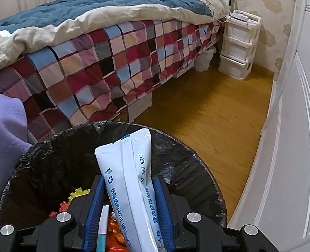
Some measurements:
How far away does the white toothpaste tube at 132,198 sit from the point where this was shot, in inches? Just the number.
3.8
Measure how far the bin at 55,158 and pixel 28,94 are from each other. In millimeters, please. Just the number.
270
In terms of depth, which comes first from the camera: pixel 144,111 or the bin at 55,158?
bin at 55,158
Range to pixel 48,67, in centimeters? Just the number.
43.7
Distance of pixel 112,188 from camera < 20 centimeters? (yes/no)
yes
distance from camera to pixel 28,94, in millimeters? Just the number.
411
